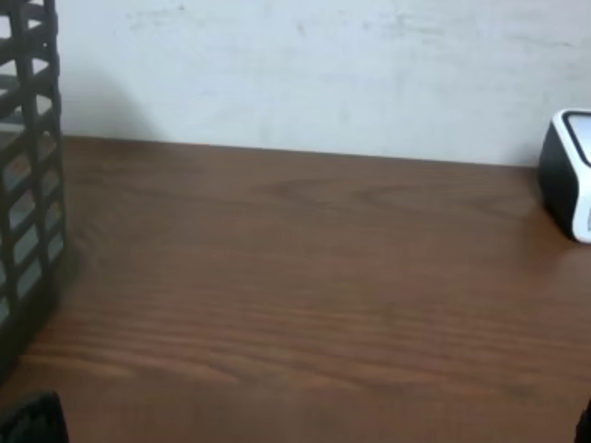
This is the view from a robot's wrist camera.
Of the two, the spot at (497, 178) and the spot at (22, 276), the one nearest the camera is the spot at (22, 276).
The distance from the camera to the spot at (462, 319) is 38.0 cm.
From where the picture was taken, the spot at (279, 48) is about 57.6 cm away.
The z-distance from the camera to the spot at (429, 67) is 57.4 cm.
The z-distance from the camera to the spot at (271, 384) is 32.4 cm.
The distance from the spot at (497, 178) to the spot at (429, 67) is 14.4 cm.
